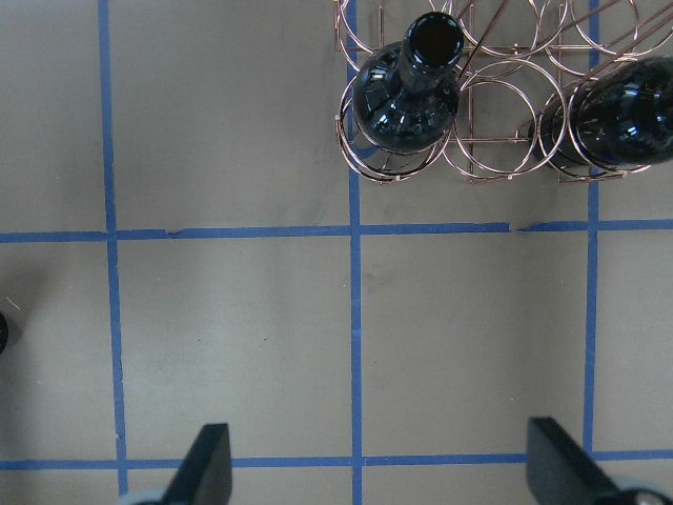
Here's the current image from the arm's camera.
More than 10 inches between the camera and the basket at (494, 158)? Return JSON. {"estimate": true}
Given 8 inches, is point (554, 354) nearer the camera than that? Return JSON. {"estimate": false}
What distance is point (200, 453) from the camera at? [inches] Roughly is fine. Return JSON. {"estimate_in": 5}
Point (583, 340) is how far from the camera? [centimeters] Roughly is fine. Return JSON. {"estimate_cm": 49}
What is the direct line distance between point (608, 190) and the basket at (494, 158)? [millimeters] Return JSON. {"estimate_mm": 118}
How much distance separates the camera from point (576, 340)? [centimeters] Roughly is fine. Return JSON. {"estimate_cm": 49}
